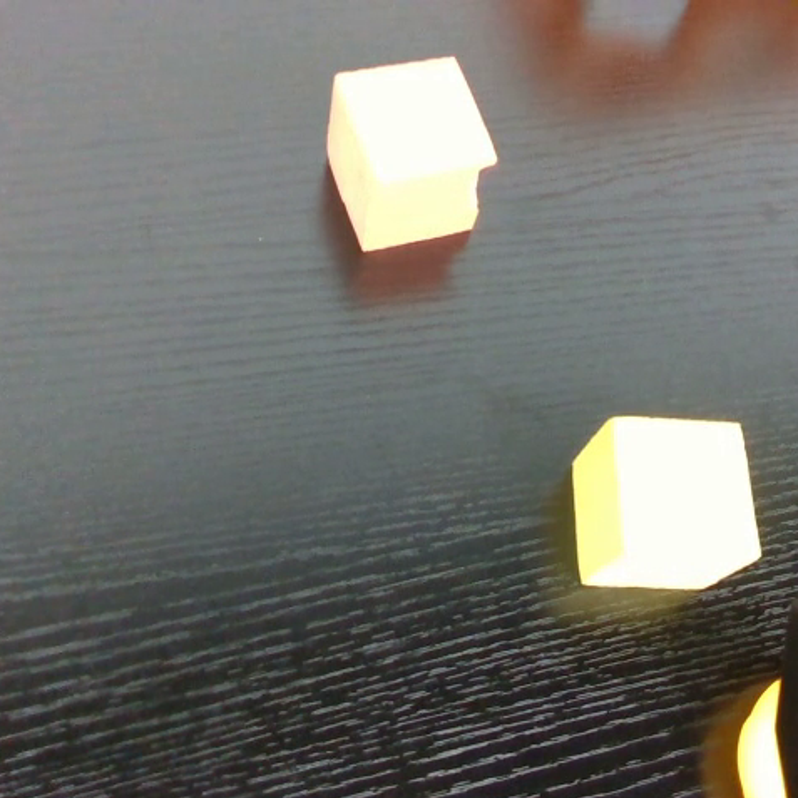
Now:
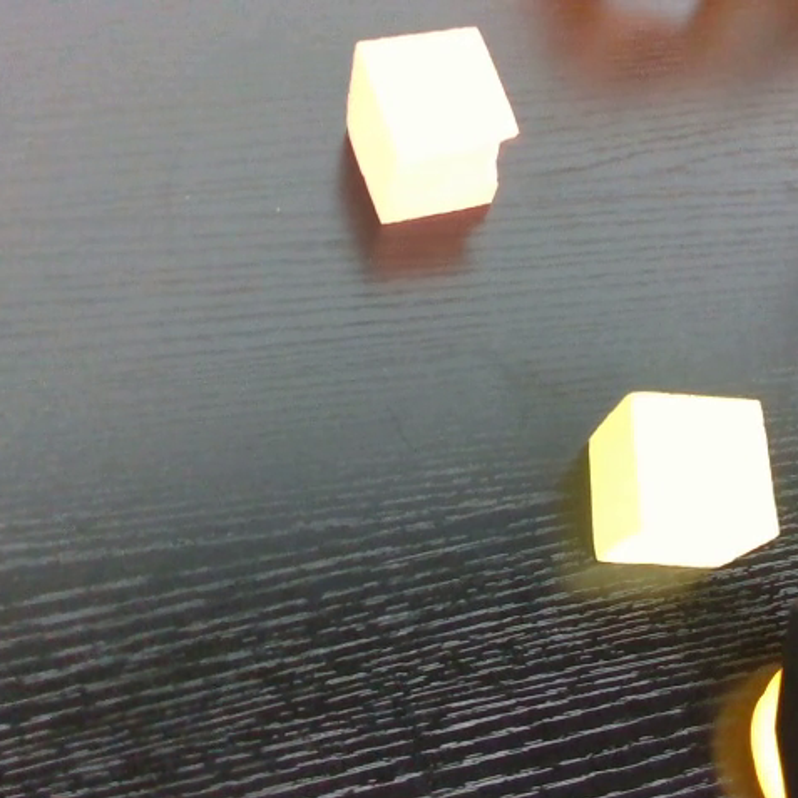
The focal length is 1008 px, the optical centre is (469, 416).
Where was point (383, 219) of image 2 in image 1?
[365, 247]
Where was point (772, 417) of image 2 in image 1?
[753, 438]
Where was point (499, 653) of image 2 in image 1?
[486, 679]
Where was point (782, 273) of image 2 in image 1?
[761, 294]
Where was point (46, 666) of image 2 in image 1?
[31, 702]
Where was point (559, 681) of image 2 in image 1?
[546, 706]
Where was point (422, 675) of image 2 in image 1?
[408, 703]
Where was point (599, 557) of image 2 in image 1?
[585, 581]
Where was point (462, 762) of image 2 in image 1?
[450, 790]
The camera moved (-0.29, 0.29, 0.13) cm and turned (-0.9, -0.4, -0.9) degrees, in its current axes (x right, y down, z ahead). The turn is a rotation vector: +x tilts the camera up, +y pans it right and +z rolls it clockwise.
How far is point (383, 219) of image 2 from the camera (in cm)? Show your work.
Match in image 1: (365, 247)
Lens distortion: small
Without the rotation = (365, 247) rotated by (0.9, 0.4, 0.9) degrees = (375, 229)
Parallax in y = 229 - 219 = 10 px
Pixels from centre = 229 - 416 = -187 px
Depth = (focal length × move down - pixels from centre × move ahead) / parallax = (1008 × 0.29 - (-187) × 0.13) / 10 = (292.32 - (-24.31)) / 10 = 316.63 / 10 = 31.7 cm
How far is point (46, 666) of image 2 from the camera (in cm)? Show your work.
Match in image 1: (31, 702)
Lens distortion: small
Without the rotation = (31, 702) rotated by (0.9, 0.4, 0.9) degrees = (37, 677)
Parallax in y = 677 - 666 = 11 px
Pixels from centre = 677 - 416 = 261 px
Depth = (focal length × move down - pixels from centre × move ahead) / parallax = (1008 × 0.29 - 261 × 0.13) / 11 = (292.32 - 33.93) / 11 = 258.39 / 11 = 23.5 cm
